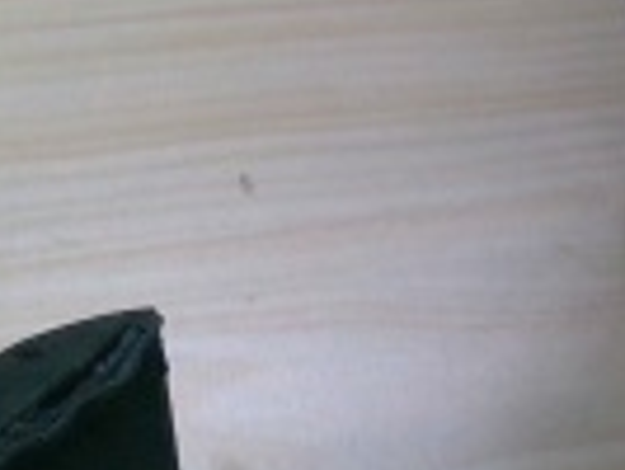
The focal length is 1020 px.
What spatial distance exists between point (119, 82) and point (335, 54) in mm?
49

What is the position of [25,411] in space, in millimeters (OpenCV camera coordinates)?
(-19, 12, 76)

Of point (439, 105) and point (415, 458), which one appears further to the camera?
point (439, 105)

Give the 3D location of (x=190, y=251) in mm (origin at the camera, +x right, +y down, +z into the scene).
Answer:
(-24, 4, 222)

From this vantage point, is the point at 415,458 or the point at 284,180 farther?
the point at 284,180

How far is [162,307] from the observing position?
216 millimetres

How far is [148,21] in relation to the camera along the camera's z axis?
10.30 inches

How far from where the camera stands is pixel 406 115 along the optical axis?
0.235 m

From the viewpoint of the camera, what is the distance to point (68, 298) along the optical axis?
22.0cm

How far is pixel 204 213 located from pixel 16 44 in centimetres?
6.8

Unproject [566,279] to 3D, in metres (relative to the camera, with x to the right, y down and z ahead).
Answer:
(0.052, 0.009, 0.206)

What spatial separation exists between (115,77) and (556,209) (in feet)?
0.347

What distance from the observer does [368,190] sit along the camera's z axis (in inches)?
8.86

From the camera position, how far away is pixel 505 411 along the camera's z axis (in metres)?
0.193

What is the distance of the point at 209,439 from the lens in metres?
0.199

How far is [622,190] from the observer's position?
0.216 metres

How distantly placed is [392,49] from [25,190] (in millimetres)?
86

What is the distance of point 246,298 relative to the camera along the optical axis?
214mm

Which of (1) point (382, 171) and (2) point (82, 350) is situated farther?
(1) point (382, 171)

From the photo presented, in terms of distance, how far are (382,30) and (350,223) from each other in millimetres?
56

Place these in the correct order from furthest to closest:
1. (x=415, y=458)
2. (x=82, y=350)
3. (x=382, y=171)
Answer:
1. (x=382, y=171)
2. (x=415, y=458)
3. (x=82, y=350)

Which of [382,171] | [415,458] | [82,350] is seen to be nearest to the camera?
[82,350]

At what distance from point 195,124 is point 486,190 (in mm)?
67
